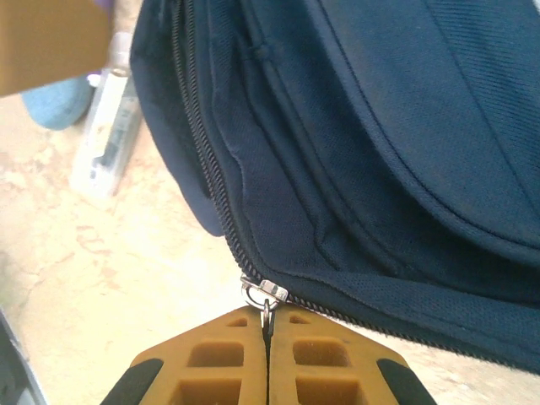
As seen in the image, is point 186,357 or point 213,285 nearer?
point 186,357

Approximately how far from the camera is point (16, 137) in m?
0.36

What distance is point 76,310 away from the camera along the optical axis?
0.27 metres

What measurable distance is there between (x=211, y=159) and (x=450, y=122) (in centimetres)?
8.0

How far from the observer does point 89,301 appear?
0.27m

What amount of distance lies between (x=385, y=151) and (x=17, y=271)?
368 millimetres

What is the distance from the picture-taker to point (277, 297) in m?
0.09

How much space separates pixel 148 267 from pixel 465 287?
0.20 meters

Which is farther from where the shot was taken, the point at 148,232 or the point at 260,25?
the point at 148,232

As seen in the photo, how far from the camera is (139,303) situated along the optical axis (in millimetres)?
238

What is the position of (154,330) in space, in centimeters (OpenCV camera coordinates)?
(-7.8, 9.0, 22.8)

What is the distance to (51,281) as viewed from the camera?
0.29 m

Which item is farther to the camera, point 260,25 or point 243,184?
point 260,25

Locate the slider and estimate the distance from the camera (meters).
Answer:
(264, 292), 0.086 meters

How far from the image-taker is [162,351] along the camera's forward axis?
0.216 ft

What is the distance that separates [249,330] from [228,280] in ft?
0.43

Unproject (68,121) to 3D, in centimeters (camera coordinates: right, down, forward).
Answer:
(-17.1, -6.8, 28.3)

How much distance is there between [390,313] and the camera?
0.08 meters
